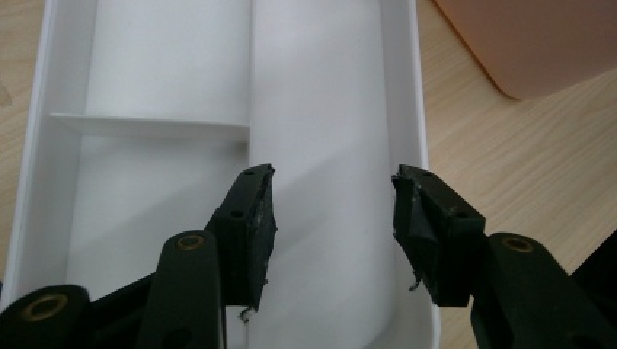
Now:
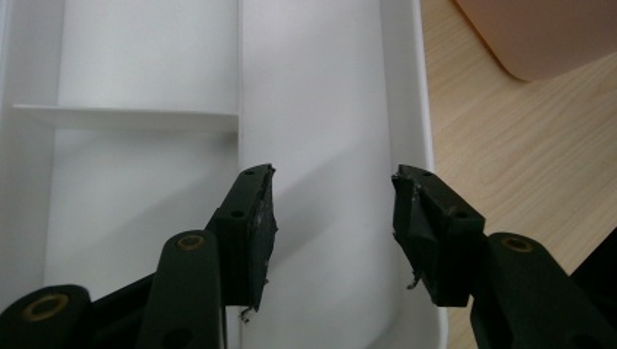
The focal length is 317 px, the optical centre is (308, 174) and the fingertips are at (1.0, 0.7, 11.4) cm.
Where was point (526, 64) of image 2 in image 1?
[518, 83]
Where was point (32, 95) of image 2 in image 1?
[65, 104]
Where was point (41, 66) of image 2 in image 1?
[73, 78]
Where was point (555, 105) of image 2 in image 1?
[546, 123]
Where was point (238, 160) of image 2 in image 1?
[246, 165]
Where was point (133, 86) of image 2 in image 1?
[153, 97]
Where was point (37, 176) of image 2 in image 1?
[64, 178]
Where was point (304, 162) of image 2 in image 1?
[307, 165]
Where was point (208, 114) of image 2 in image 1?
[221, 124]
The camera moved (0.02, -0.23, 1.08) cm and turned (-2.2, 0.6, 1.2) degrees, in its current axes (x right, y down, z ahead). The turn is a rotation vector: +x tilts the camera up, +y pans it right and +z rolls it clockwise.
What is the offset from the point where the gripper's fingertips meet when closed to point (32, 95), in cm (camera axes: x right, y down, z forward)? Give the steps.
In image 1: (65, 104)
Lens distortion: small
With the camera's turn undone = (65, 104) rotated by (2.2, -0.6, -1.2) degrees = (56, 96)
Shift in x = 56 - 32 = 24 px
Pixels from centre = 56 - 308 = -252 px
Depth = (focal length * move right - pixels from centre * move ahead) / shift = (317 * 0.02 - (-252) * 1.08) / 24 = (6.34 - (-272.16)) / 24 = 278.5 / 24 = 11.6 cm
Right of the camera = (x - centre x) * depth / focal length = (32 - 308) * 11.6 / 317 = -10.1 cm
Down from the camera = (y - centre y) * depth / focal length = (95 - 174) * 11.6 / 317 = -2.9 cm
From the fingertips = (right, down, depth) - fingertips = (-10.1, -2.9, 11.6) - (1.0, 0.7, 11.4) = (-11.1, -3.6, 0.2) cm
Would closing now pinch that exact spot? no
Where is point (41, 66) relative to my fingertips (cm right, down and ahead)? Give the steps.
In image 1: (73, 78)
Lens distortion: small
With the camera's turn undone = (73, 78) rotated by (2.2, -0.6, -1.2) degrees = (63, 69)
Shift in x = 63 - 41 = 22 px
Pixels from centre = 63 - 308 = -245 px
Depth = (focal length * move right - pixels from centre * move ahead) / shift = (317 * 0.02 - (-245) * 1.08) / 22 = (6.34 - (-264.6)) / 22 = 270.94 / 22 = 12.3 cm
Right of the camera ≈ -10.5 cm
Down from the camera ≈ -4.3 cm
From the fingertips = (right, down, depth) - fingertips = (-10.5, -4.3, 12.3) - (1.0, 0.7, 11.4) = (-11.5, -5.0, 0.9) cm
Would closing now pinch that exact spot? no
